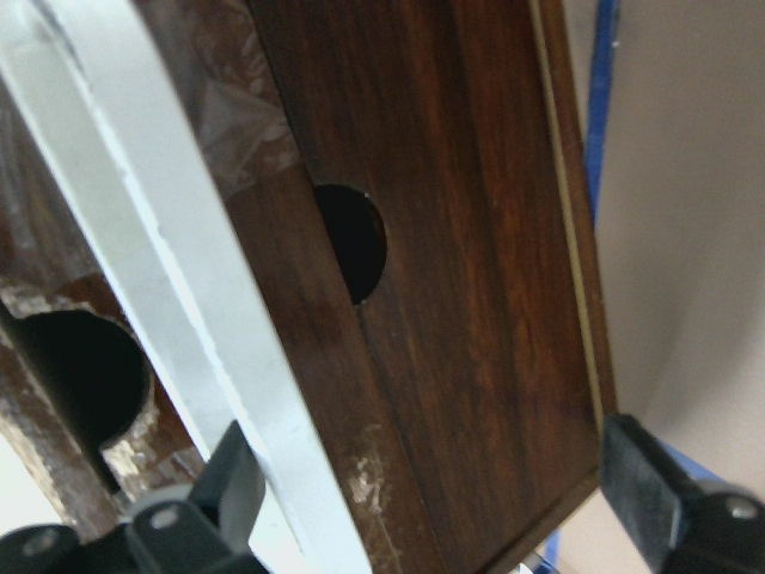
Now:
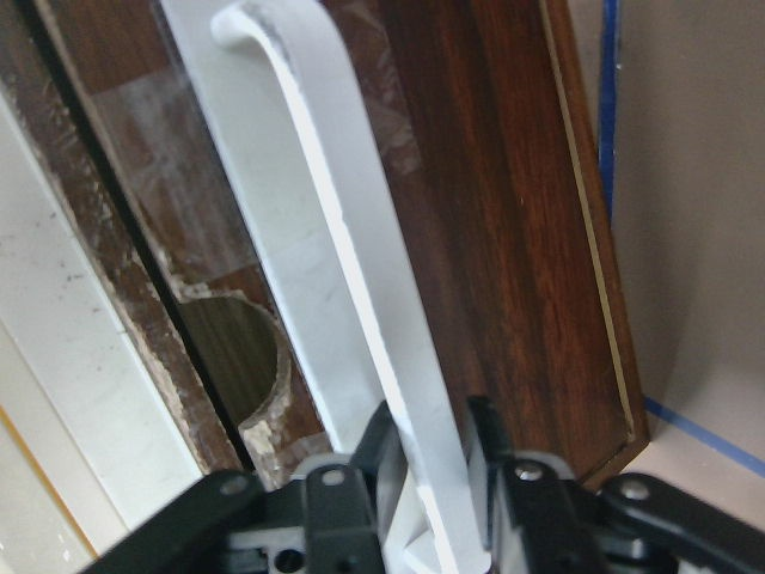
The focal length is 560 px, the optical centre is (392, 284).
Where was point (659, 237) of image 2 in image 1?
[649, 246]
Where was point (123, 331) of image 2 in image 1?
out of view
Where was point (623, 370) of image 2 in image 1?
[599, 389]
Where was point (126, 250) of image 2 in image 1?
out of view
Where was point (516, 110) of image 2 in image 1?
[492, 93]
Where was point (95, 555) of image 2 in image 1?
out of view
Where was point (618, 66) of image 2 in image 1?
[614, 43]
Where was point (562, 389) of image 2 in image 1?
[533, 415]
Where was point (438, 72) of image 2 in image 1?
[396, 42]
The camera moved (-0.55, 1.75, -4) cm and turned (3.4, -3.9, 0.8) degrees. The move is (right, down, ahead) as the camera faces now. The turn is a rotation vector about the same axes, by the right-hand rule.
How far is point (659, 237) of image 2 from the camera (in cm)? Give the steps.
Match in image 1: (649, 246)
Lens distortion: small
With the camera's turn undone = (649, 246) rotated by (-3.4, 3.9, -0.8) degrees = (696, 275)
Shift in y = 275 − 237 = 38 px
Pixels from centre = 275 − 284 = -9 px
Depth = (focal length × move down − pixels from centre × move ahead) ÷ shift = (560 × 1.75 − (-9) × (-4)) ÷ 38 = (980 − 36) ÷ 38 = 944 ÷ 38 = 24.8 cm
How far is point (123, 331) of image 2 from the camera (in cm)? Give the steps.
Match in image 1: out of view, so can't triangulate
Depth by eye ≈ 17.3 cm
